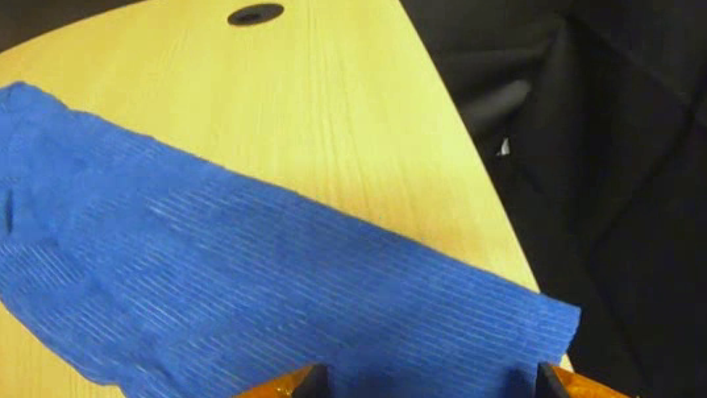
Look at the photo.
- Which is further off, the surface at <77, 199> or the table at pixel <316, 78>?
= table at pixel <316, 78>
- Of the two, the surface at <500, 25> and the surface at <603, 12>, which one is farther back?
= surface at <500, 25>
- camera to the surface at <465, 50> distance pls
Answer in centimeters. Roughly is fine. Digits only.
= 59
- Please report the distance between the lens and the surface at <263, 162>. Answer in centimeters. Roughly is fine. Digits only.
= 23
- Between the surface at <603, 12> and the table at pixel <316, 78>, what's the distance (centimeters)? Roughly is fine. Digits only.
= 45
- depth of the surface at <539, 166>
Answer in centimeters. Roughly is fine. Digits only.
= 70
